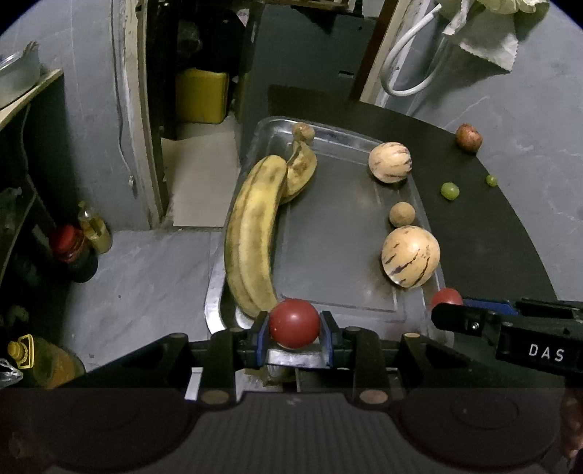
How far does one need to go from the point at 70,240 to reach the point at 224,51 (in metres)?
1.25

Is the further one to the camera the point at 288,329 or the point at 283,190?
the point at 283,190

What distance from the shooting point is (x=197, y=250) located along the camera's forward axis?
106.0 centimetres

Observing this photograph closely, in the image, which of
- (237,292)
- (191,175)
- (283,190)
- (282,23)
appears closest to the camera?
(237,292)

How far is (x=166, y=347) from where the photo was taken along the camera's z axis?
8.4 cm

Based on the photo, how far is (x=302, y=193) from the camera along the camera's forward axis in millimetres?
275

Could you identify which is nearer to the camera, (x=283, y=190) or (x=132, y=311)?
(x=283, y=190)

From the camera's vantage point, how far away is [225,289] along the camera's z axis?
0.598 ft

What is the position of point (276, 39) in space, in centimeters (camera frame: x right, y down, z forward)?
(-7.1, -81.7, 80.5)

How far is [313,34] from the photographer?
2.638 feet

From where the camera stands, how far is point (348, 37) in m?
0.83

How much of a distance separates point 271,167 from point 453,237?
0.799ft

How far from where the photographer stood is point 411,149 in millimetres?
405

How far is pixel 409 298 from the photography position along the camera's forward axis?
0.757 ft

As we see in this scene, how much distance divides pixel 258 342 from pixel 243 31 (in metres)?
1.65

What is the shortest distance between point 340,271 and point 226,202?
1.07m

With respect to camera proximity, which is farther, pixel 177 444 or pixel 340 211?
pixel 340 211

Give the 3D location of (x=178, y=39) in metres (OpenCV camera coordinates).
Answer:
(-0.617, -1.127, 1.001)

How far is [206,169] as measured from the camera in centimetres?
130.9

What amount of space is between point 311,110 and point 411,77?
498mm

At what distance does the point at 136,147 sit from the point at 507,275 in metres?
1.00

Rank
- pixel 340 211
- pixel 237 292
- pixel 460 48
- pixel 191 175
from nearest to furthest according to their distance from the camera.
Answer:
pixel 237 292 < pixel 340 211 < pixel 460 48 < pixel 191 175

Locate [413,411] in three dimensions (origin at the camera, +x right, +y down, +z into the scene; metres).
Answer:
(0.027, 0.036, 0.049)
